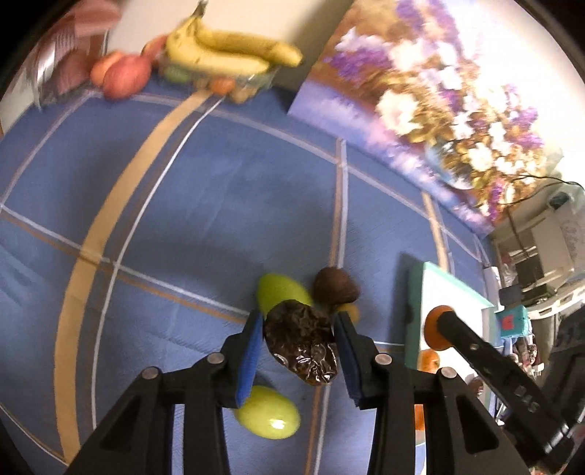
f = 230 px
Question: What's the depth of the spot at [372, 242] in this frame in inches?
Answer: around 10.3 inches

Question: Guess how far the spot at [337, 278] is from the lens. (in inches)
Answer: around 7.5 inches

Question: Which one's nearer, the spot at [334, 78] or the spot at [177, 211]?
Answer: the spot at [177, 211]

Question: Which is nearer to the camera, would you say: the spot at [114, 312] or the spot at [184, 200]?
Answer: the spot at [114, 312]

Question: Depth of the spot at [424, 204] from the viewer in inches?
Answer: around 14.4 inches

Question: The spot at [114, 312] from the spot at [334, 78], distance in inches?
Answer: around 14.7 inches

